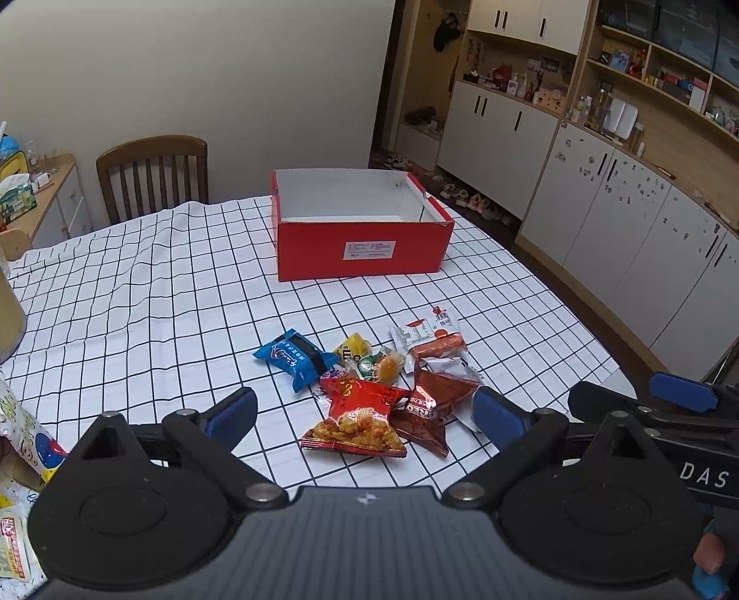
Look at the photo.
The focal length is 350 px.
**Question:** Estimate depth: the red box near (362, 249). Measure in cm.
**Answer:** Its depth is about 51.7cm.

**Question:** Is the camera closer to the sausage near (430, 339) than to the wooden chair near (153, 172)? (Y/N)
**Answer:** Y

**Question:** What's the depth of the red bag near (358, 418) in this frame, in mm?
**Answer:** 312mm from the camera.

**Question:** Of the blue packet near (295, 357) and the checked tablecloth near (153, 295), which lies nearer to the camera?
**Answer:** That would be the blue packet.

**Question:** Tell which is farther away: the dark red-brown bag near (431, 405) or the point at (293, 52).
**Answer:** The point at (293, 52), by depth.

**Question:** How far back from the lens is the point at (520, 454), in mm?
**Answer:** The depth is 72mm.

